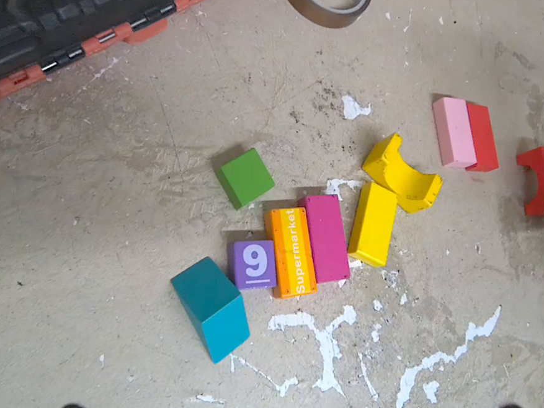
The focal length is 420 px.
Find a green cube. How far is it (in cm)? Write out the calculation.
Location: (246, 180)
Endpoints: (224, 190), (265, 167)
Apparent span = √((265 - 224)² + (190 - 167)²) = 47 px
Physical span ≈ 3.3 cm
Distance from the camera = focal length × physical span / apparent span = 420 × 3.3 / 47 = 29.5 cm
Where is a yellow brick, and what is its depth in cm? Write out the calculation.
Location: (378, 201)
Endpoints: (366, 262), (381, 186)
Apparent span = √((381 - 366)² + (262 - 186)²) = 77 px
Physical span ≈ 5.9 cm
Distance from the camera = focal length × physical span / apparent span = 420 × 5.9 / 77 = 32.2 cm
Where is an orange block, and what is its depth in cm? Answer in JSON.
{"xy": [283, 221], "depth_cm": 29.7}
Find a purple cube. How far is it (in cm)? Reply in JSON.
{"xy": [254, 268], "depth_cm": 27.9}
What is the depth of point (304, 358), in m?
0.296
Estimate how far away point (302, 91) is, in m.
0.347
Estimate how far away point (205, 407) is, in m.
0.262
